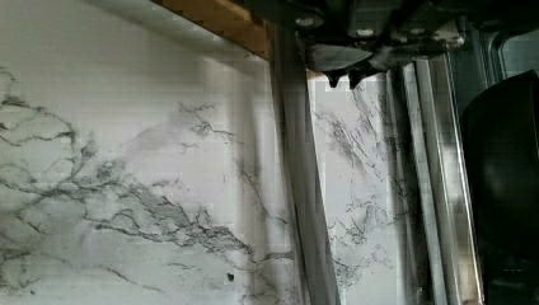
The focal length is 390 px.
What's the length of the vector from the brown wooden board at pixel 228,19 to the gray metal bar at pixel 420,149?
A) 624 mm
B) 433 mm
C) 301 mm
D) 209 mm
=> D
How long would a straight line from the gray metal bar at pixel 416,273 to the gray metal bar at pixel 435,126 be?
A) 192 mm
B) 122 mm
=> B
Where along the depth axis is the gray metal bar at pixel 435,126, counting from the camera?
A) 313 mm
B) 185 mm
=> A
